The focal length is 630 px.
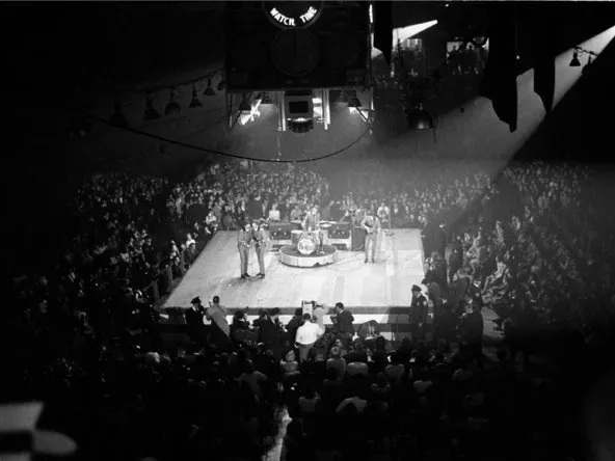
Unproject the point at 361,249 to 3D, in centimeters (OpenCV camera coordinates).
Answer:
(126, 45, 1486)

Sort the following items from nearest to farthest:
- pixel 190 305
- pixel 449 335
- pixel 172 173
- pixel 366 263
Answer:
pixel 449 335, pixel 190 305, pixel 366 263, pixel 172 173

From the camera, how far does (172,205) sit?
53.5 ft

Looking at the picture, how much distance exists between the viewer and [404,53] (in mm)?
20967

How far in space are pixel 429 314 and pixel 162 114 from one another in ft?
37.9

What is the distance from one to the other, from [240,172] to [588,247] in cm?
1172

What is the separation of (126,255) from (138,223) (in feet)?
10.4

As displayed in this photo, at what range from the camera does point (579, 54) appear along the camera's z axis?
17.7 m

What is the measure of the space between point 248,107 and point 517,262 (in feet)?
19.9

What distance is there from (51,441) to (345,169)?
1693cm

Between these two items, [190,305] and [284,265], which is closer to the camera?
[190,305]

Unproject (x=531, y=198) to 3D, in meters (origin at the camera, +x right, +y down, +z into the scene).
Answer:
(5.46, -0.77, 15.40)

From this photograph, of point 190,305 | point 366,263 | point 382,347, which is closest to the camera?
point 382,347

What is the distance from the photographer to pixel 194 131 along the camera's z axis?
66.7 ft

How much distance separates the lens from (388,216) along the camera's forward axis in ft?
52.9

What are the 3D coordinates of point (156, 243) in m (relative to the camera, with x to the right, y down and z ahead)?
(-3.52, 0.30, 14.78)

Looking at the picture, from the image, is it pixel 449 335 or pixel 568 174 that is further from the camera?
pixel 568 174

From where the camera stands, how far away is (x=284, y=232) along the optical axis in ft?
51.6

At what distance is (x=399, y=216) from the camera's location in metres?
16.8

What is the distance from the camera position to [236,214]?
17.0 metres

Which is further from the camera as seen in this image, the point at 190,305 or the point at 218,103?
the point at 218,103

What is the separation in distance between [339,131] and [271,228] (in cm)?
919

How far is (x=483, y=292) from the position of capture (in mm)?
11030
